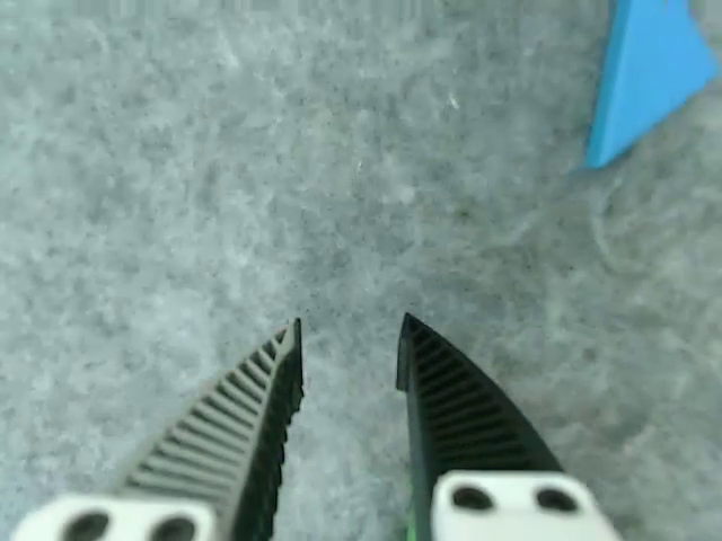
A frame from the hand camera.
Which one is more in the foreground, the point at (218, 481) or the point at (168, 382)?
=> The point at (218, 481).
Which one is closer to the lens, the light blue triangle at (649, 79) or the point at (262, 429), in this image?
=> The point at (262, 429).
Depth comparison between the point at (163, 515) and the point at (672, 476): which is farther?
=> The point at (672, 476).
